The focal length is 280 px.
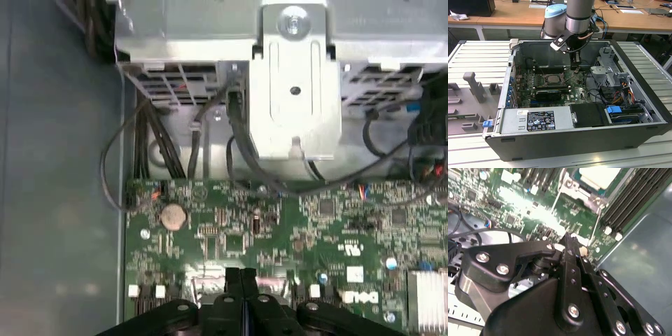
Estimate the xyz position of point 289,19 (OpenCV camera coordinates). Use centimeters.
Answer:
(3.6, -8.1, 14.7)

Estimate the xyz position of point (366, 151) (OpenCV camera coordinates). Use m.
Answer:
(0.123, -0.017, 0.237)

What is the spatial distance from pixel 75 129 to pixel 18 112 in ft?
0.15

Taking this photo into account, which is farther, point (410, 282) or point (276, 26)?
point (410, 282)

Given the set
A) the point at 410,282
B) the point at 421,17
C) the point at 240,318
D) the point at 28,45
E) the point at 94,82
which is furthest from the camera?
the point at 410,282

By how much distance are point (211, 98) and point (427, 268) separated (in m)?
0.21

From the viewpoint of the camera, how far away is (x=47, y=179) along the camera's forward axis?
0.13 meters

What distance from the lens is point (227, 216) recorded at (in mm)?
224

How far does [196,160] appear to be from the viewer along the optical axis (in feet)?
0.80

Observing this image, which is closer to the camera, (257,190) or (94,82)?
(94,82)

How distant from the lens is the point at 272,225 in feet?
0.73

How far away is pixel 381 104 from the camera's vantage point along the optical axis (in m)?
0.22

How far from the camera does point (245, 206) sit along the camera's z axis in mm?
224

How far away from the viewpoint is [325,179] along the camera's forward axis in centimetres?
23.5

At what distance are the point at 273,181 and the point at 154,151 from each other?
0.11 meters

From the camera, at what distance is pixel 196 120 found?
0.787 feet

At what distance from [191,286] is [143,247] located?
1.98 inches

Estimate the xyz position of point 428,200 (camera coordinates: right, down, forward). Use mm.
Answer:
(166, 24, 221)

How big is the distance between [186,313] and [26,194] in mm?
81

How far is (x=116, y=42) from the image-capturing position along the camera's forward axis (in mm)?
151

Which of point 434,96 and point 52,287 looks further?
point 434,96

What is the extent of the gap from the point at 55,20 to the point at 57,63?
0.81 inches

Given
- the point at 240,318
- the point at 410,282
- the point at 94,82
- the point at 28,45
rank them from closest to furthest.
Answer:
the point at 240,318, the point at 28,45, the point at 94,82, the point at 410,282
